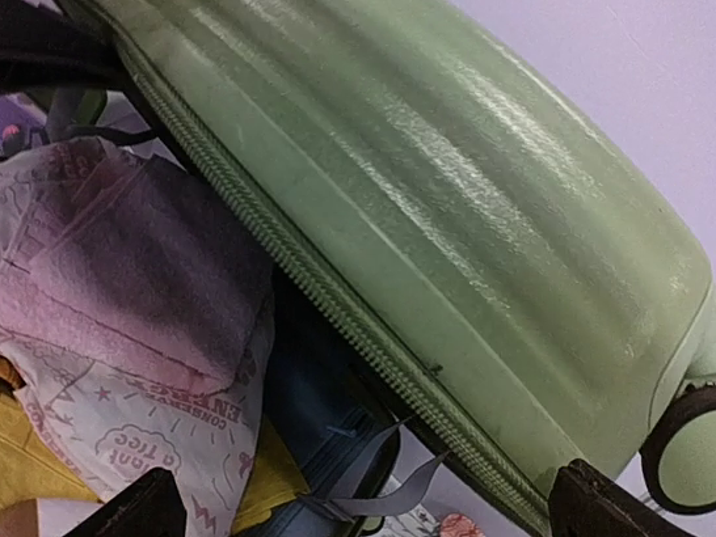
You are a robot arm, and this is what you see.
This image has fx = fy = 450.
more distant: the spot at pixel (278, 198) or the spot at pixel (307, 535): The spot at pixel (307, 535)
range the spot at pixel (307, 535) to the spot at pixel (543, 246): 0.295 m
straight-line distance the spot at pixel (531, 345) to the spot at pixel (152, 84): 0.126 m
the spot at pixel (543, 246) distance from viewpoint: 0.114 m
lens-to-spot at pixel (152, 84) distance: 0.111 m
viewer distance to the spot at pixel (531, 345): 0.109 m
